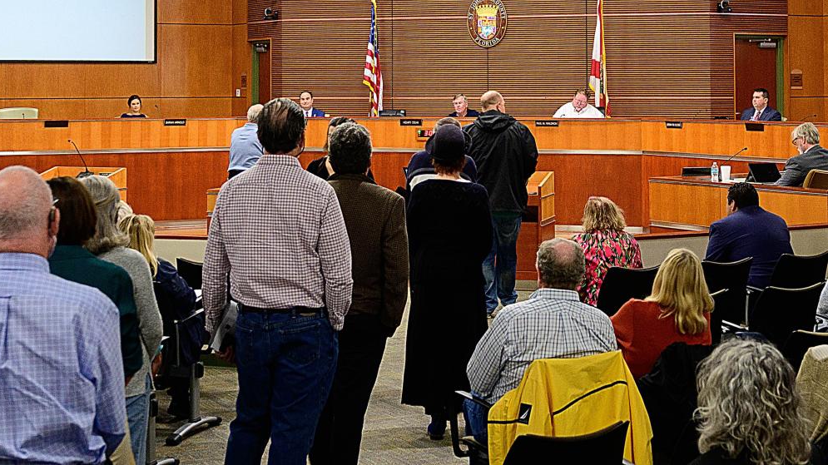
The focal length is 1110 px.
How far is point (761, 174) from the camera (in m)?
9.70
